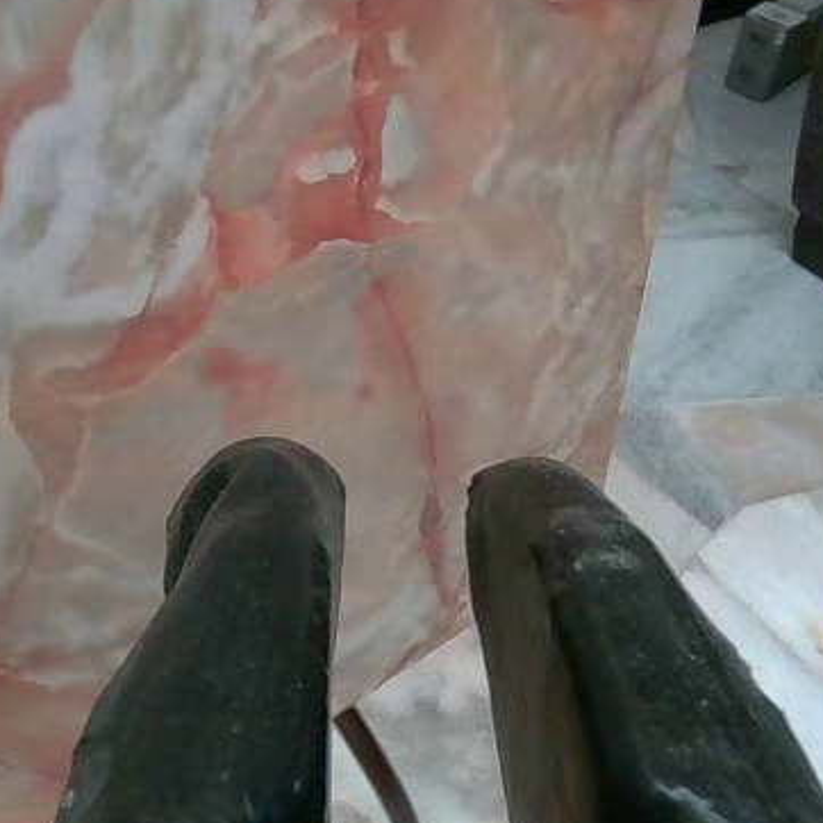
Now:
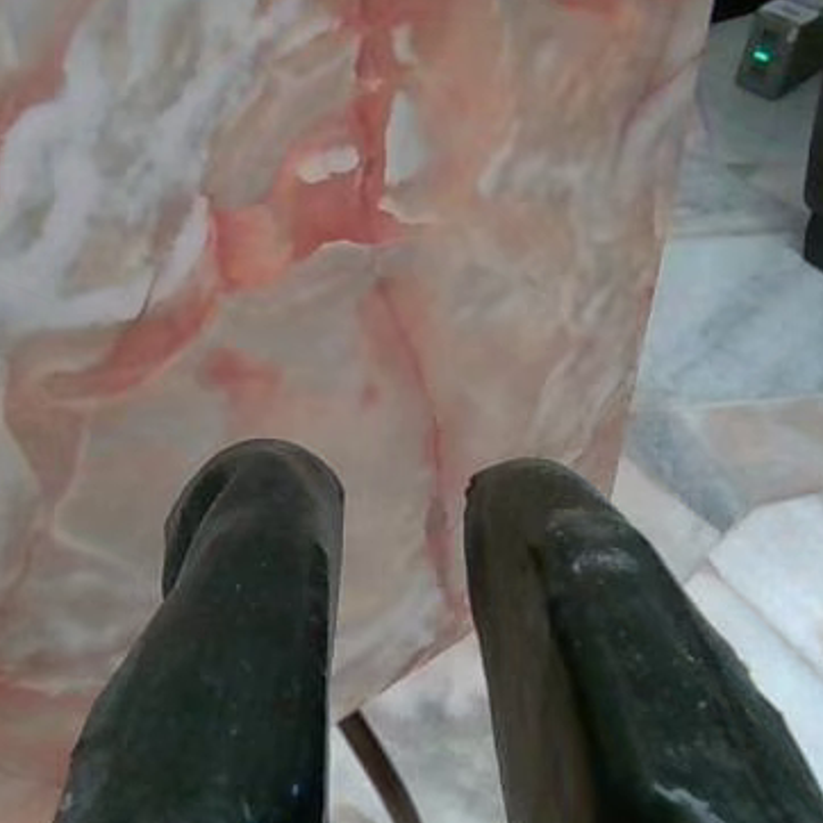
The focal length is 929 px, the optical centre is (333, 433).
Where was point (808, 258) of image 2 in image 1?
[796, 258]
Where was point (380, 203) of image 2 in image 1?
[377, 203]
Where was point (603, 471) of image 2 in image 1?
[595, 469]
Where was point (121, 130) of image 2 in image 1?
[125, 131]
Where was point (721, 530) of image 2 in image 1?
[712, 528]
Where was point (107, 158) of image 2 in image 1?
[111, 158]
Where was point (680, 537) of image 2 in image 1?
[671, 535]
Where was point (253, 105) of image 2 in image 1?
[253, 107]
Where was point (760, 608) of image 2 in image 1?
[750, 604]
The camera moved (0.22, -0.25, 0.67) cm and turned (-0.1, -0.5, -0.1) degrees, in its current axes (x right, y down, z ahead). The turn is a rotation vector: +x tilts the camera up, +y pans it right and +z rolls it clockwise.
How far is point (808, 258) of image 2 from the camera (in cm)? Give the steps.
Same point in image 1: (796, 258)
Lens distortion: small
Corrected for the turn = (796, 258) rotated by (0.1, 0.5, 0.1) degrees = (807, 256)
Disparity in y = 256 - 258 = -2 px, too small to triangulate
Depth ≈ 116.3 cm
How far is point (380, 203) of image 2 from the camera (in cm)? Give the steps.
Same point in image 1: (377, 203)
Lens distortion: small
Corrected for the turn = (377, 203) rotated by (0.1, 0.5, 0.1) degrees = (386, 201)
Disparity in x = 386 - 380 = 6 px, too small to triangulate
Depth ≈ 34.2 cm
